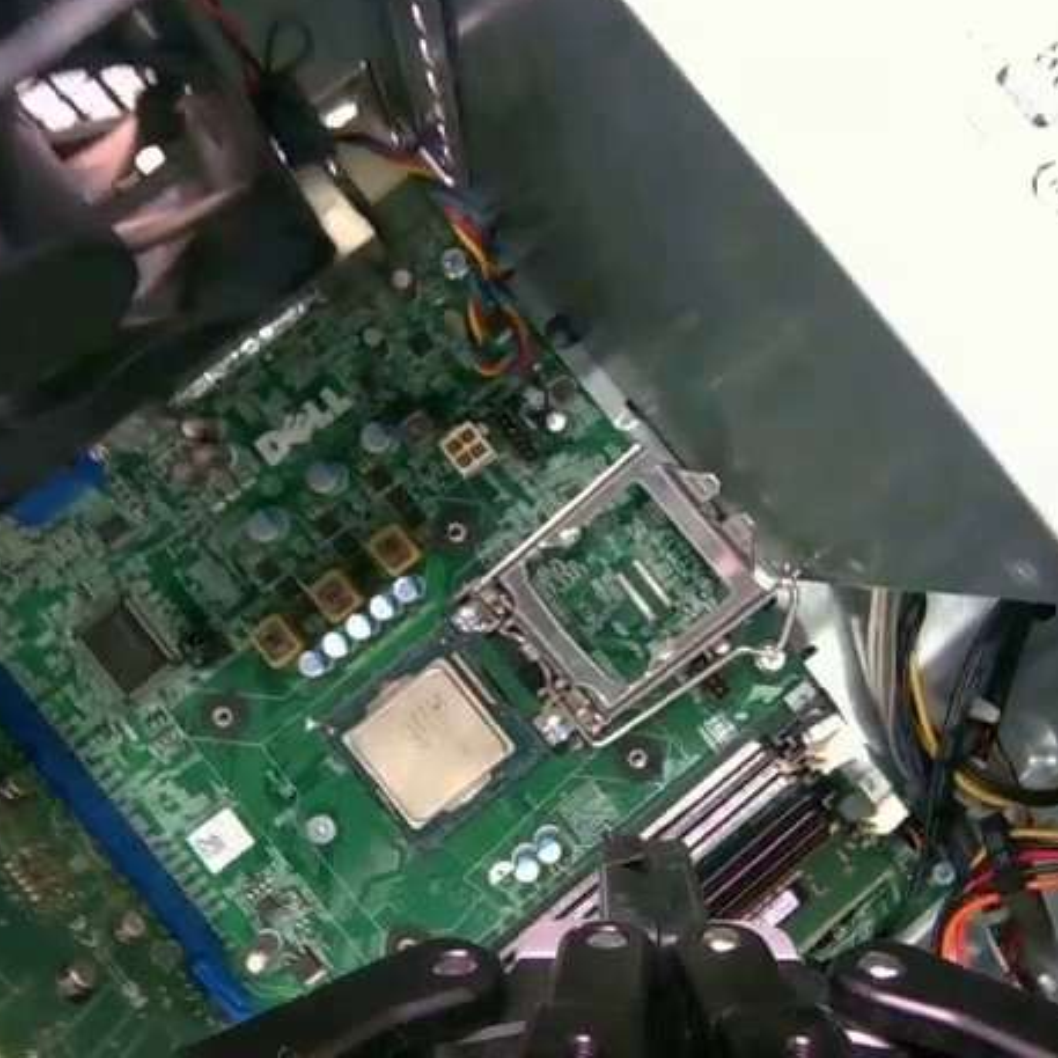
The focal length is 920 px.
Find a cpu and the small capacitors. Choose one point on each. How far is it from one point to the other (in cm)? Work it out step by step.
Cpu: at (424, 741), depth ~ 23.1 cm
Small capacitors: at (359, 626), depth ~ 22.8 cm
Gap in the image plane ~ 3.3 cm
Depth gap = 23.1 - 22.8 = 0.3 cm
Distance = sqrt(gap in the image plane**2 + depth gap**2) = sqrt(3.3**2 + 0.3**2) = 3.3 cm
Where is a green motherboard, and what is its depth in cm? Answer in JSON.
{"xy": [156, 549], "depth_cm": 23.4}
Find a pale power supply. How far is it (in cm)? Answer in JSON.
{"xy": [964, 225], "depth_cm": 10.3}
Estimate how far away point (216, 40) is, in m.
0.11
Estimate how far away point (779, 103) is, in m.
0.10
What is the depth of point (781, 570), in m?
0.24
